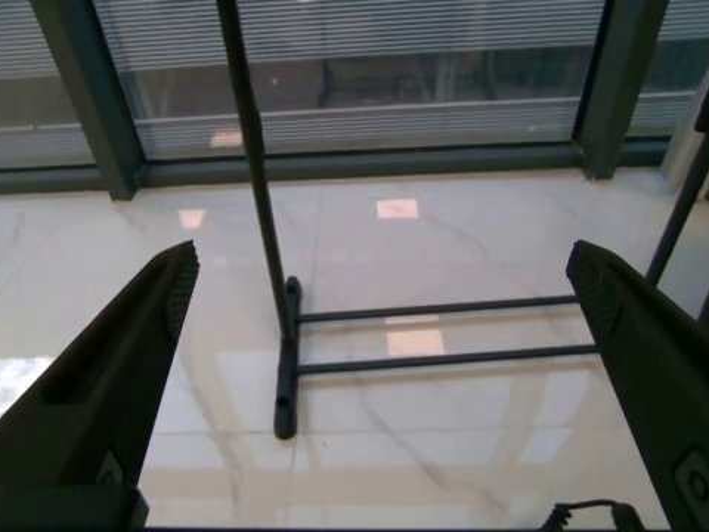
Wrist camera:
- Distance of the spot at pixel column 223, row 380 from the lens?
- 3.1 feet.
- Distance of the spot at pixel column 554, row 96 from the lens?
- 4.9 feet.
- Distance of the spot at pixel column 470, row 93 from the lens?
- 4.9 feet.
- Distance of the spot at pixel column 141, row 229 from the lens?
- 4.4 feet.
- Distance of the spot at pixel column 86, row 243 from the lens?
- 4.3 feet.
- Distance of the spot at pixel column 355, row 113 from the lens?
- 5.0 feet.
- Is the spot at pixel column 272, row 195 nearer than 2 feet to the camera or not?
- No.
